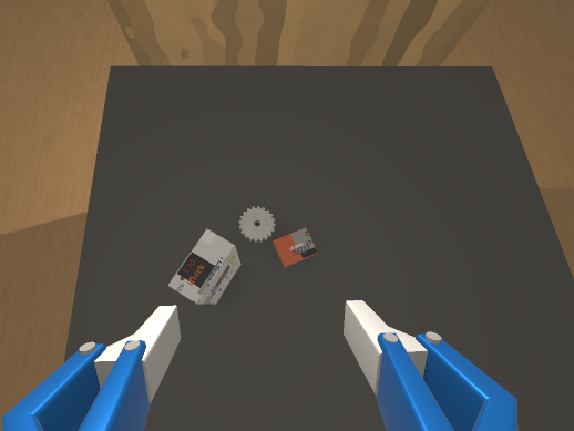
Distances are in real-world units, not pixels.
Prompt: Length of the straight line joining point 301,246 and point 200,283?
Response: approx. 18.4 cm

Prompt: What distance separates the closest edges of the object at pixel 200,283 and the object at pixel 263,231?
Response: approx. 3.8 cm

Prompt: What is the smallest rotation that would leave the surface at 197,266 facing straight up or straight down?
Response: approx. 0°

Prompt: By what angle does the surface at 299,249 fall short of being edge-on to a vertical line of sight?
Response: approx. 90°

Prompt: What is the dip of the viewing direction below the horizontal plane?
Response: approx. 69°

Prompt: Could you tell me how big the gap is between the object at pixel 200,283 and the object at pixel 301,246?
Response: approx. 5.8 cm

